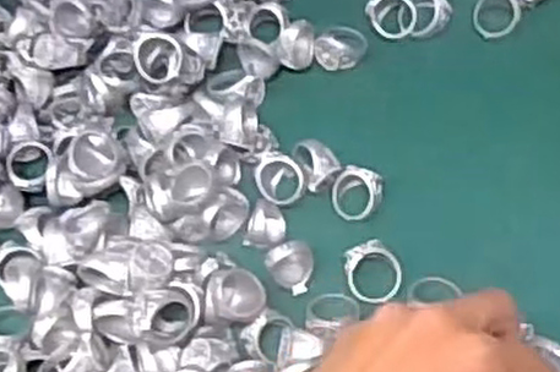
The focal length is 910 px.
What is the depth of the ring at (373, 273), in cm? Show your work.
Endpoints: (373, 240), (373, 307)
Actual size ≈ 3.3 cm
Size in pixels = 307 - 240 = 67 px
Distance = focal length × actual size / size in pixels = 910 × 3.3 / 67 = 44.8 cm
